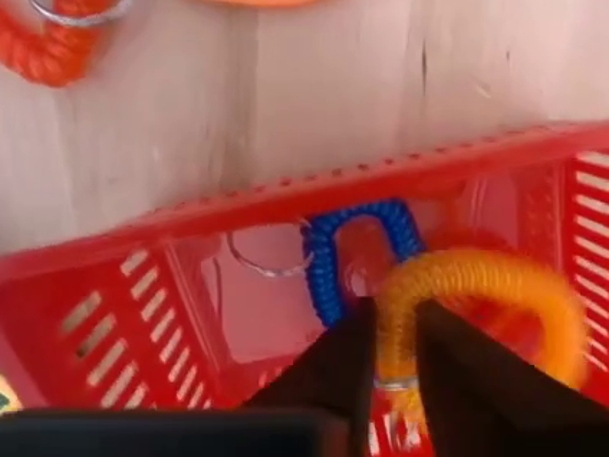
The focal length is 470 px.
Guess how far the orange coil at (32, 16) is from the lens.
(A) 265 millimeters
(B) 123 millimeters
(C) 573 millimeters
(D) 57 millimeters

B

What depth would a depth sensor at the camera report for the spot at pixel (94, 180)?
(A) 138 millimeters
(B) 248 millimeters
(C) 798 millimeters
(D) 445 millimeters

A

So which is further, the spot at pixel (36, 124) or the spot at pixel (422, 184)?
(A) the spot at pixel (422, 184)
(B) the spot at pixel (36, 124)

B

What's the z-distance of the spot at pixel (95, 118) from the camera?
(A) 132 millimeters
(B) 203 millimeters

A

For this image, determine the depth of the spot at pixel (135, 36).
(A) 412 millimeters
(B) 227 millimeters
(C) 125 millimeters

C

